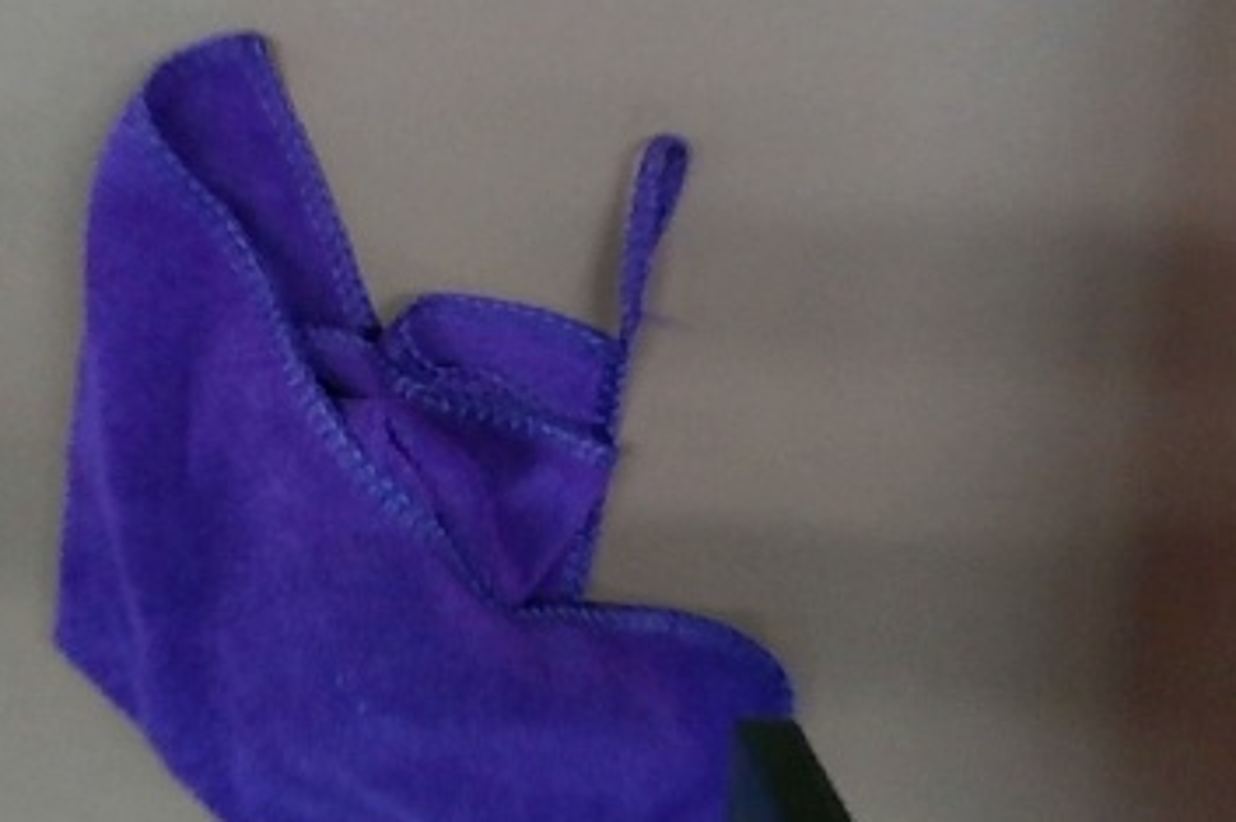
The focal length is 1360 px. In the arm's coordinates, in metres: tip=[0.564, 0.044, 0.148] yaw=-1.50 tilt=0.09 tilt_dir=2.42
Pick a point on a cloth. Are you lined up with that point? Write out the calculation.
Cloth: at (334, 508)
Going straight down, the gripper lands at: (418, 411)
Gap right in the picture ≈ -0.018 m
Gap up in the picture ≈ -0.020 m
Picture right, in the arm's axes = (cos(yaw), sin(yaw)) = (cos(-1.50), sin(-1.50)) = (0.071, -0.997)
Picture up, in the arm's axes = (-sin(yaw), cos(yaw)) = (0.997, 0.071)
Move = gap right × picture right + gap up × picture up = -0.018 × (0.071, -0.997) + (-0.020) × (0.997, 0.071) = (-0.021, 0.017) m
New position = tip + move = (0.564, 0.044) + (-0.021, 0.017) = (0.543, 0.061) m
Distance to move = √((-0.021)² + 0.017²) = 0.027 m
Lined up (within 0.02 m)? 0.027 ≥ 0.02, so no
